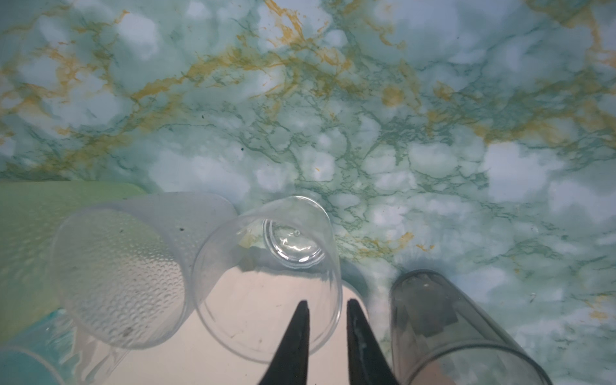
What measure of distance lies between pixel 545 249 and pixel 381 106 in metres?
0.163

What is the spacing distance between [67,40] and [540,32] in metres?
0.339

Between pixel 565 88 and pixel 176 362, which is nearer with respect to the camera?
pixel 565 88

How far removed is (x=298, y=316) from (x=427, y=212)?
0.422 ft

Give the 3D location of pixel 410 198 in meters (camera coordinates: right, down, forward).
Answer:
(0.080, 0.004, 0.162)

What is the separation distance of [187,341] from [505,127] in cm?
31.7

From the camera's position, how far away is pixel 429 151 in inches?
6.03

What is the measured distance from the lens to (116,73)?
0.180 meters

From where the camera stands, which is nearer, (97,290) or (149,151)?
(97,290)

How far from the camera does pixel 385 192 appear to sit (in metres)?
0.164

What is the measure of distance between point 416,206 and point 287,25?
0.511 ft

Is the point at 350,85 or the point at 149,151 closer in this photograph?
the point at 350,85

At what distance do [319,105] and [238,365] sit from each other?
233mm

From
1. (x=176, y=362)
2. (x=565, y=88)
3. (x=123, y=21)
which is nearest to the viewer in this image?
(x=565, y=88)

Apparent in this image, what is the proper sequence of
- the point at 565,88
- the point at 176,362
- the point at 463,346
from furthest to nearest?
the point at 176,362
the point at 565,88
the point at 463,346

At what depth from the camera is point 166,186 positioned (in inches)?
7.61

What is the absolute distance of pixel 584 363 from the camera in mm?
165

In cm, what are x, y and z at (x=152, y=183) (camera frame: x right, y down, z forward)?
(-12.9, -0.7, 19.5)

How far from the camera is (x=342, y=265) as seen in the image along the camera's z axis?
0.182 m

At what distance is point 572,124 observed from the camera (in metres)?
0.134

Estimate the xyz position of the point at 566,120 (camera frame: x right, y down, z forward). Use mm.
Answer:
(179, -47, 134)

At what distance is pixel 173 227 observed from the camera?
0.119 m

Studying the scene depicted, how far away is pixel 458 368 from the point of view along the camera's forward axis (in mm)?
103
